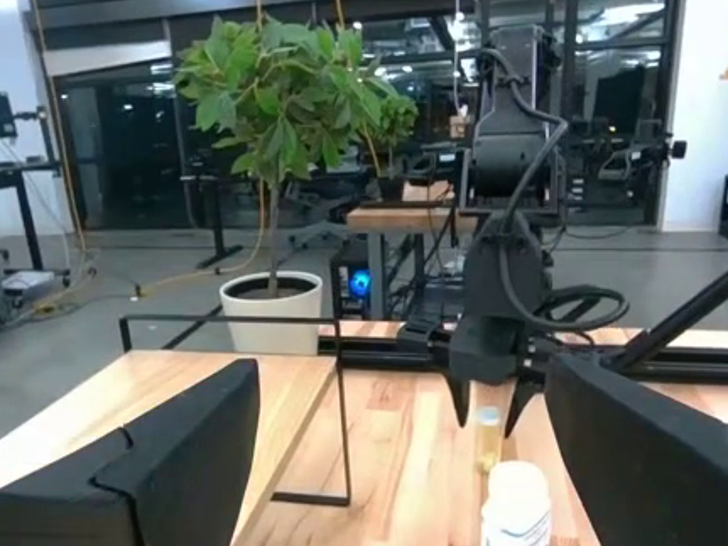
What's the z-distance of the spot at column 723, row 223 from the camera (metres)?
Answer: About 4.85 meters.
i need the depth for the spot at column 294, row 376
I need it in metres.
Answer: About 0.43 meters.
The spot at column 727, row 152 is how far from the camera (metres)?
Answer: About 4.69 meters.
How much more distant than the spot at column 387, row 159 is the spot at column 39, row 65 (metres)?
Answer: About 1.83 meters.
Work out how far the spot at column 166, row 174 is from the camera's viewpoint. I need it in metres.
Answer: About 4.83 meters.
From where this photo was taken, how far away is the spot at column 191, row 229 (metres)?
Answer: About 5.00 meters.
